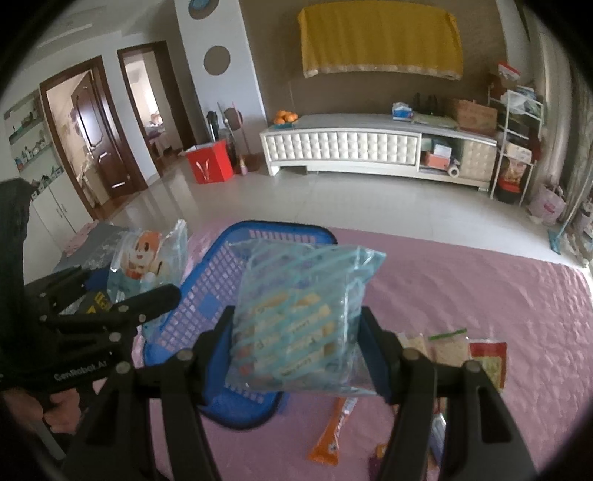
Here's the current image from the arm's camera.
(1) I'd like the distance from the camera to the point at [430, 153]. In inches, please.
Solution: The point at [430, 153] sits about 47.7 in away.
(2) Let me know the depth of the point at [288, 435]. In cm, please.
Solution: Somewhere near 22.0 cm.
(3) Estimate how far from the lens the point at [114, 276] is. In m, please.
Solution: That's 0.145 m.
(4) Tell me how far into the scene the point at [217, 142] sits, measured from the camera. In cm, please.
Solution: About 168.4 cm from the camera.
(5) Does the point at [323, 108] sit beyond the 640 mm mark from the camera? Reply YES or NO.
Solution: YES
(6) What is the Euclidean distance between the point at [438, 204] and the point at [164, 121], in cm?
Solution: 399.1 cm or so.
